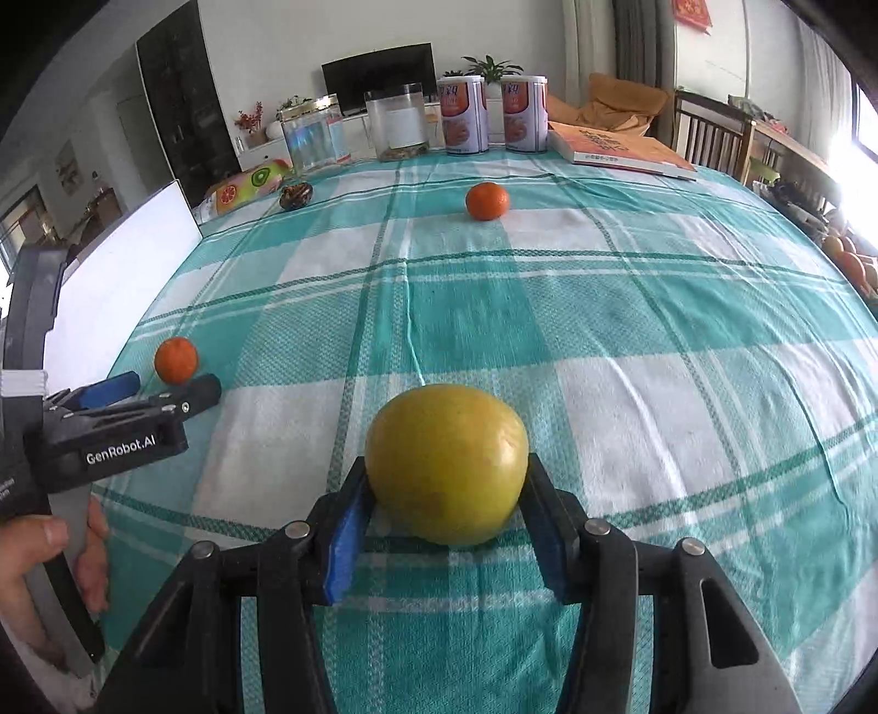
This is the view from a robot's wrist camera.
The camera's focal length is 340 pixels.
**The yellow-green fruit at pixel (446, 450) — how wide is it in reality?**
4.7 centimeters, roughly.

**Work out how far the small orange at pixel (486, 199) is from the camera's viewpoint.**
Its depth is about 24.0 centimeters.

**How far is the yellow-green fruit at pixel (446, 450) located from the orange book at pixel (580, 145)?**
About 45.8 centimeters apart.

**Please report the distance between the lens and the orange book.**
I'd estimate 34.6 centimeters.

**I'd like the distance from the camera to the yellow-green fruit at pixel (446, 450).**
It's roughly 8.6 centimeters from the lens.

